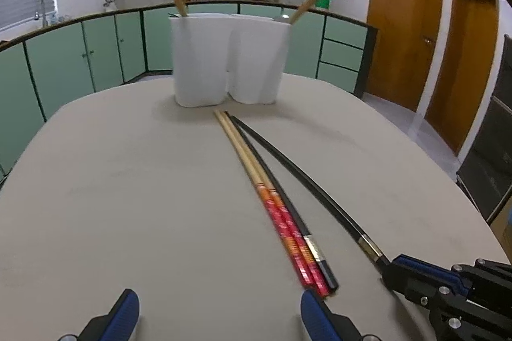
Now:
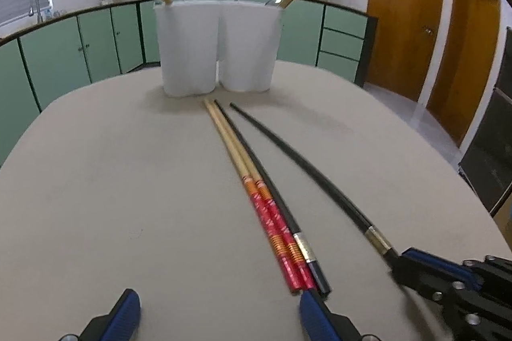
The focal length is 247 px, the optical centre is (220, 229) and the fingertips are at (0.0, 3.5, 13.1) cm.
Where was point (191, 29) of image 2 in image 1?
[205, 41]
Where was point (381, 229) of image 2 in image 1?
[372, 238]
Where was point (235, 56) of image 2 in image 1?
[244, 68]
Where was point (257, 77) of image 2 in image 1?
[265, 89]
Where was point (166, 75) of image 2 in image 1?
[178, 85]
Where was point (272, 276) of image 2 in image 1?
[279, 277]
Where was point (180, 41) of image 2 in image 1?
[194, 53]
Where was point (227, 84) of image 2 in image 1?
[236, 96]
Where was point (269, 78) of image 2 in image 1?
[275, 90]
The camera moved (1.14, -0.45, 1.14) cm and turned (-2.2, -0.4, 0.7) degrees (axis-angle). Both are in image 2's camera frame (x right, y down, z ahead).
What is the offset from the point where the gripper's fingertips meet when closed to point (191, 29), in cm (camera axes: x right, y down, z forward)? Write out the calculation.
In image 1: (205, 41)
Lens distortion: too large to triangulate
Depth ≈ 18.6 cm
Right of the camera ≈ -2.9 cm
Down from the camera ≈ -20.3 cm
Offset = (right, down, depth) − fingertips = (-2.9, -20.3, 18.6) − (0.0, 3.5, 13.1) = (-2.9, -23.8, 5.5) cm
Would closing now pinch that exact spot? no
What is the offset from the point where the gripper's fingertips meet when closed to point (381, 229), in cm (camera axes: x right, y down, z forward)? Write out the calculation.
In image 1: (372, 238)
Lens distortion: too large to triangulate
Depth ≈ 13.8 cm
Right of the camera ≈ 10.6 cm
Down from the camera ≈ 0.0 cm
Offset = (right, down, depth) − fingertips = (10.6, 0.0, 13.8) − (0.0, 3.5, 13.1) = (10.6, -3.5, 0.7) cm
Would closing now pinch that exact spot? no
